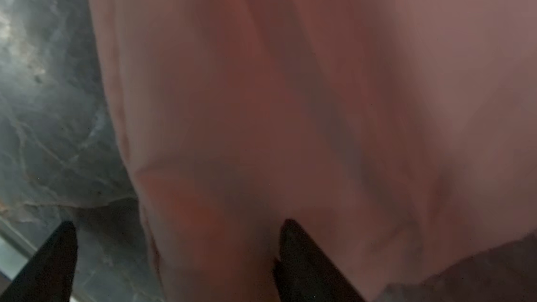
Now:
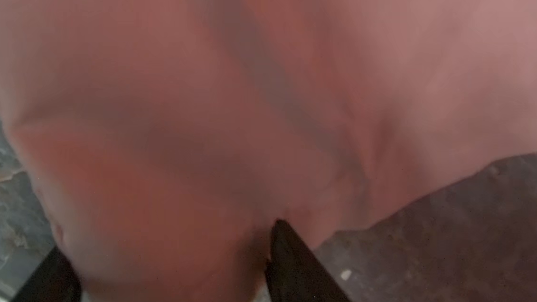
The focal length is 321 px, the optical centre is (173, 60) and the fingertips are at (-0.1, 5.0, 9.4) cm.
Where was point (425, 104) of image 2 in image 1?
[478, 170]
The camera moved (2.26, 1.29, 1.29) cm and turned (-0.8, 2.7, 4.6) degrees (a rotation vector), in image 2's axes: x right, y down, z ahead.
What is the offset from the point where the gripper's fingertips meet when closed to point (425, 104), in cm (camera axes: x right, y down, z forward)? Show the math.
Match in image 1: (478, 170)
Lens distortion: small, but non-square pixels can throw off triangulation
Depth ≈ 11.2 cm
Right of the camera = (x - centre x) × depth / focal length = (425 - 173) × 11.2 / 321 = 8.8 cm
Down from the camera = (y - centre y) × depth / focal length = (104 - 60) × 11.2 / 321 = 1.5 cm
Offset = (right, down, depth) - fingertips = (8.8, 1.5, 11.2) - (-0.1, 5.0, 9.4) = (8.9, -3.5, 1.8) cm
If I closed now, would that point be between the fingertips? no
